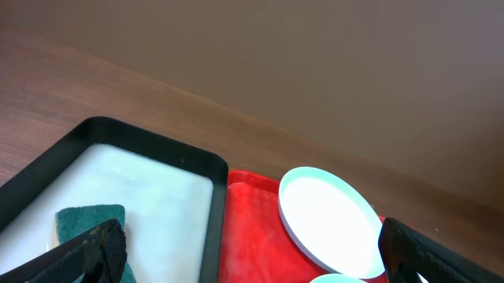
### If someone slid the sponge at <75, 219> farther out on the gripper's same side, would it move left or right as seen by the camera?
left

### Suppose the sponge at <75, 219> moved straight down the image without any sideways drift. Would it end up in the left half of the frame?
yes

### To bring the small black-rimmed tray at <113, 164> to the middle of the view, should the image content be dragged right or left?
right

